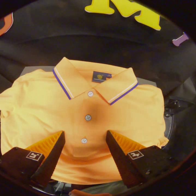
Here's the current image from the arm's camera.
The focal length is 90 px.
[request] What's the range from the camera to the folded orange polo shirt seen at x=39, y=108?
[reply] 11.3 centimeters
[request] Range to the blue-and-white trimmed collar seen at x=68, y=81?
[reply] 13.0 centimeters
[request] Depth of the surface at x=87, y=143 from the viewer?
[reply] 11.0 centimeters
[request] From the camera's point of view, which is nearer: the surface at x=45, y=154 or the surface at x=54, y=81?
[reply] the surface at x=45, y=154
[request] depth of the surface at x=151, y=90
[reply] 16.2 centimeters
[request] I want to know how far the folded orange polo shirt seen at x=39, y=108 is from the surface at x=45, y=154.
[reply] 8.1 centimeters
